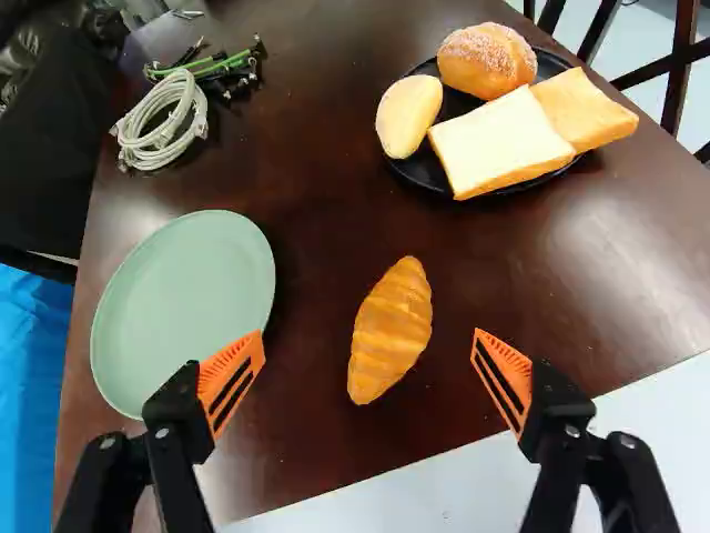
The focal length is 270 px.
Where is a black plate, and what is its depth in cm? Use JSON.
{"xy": [424, 169], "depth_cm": 32.0}
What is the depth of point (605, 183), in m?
0.272
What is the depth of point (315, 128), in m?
0.403
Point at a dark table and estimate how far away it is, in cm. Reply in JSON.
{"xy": [323, 472], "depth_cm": 23.3}
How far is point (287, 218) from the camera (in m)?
0.349
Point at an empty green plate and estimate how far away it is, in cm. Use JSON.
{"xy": [185, 303], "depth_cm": 32.7}
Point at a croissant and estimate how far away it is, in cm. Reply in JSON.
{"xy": [391, 331], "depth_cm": 22.0}
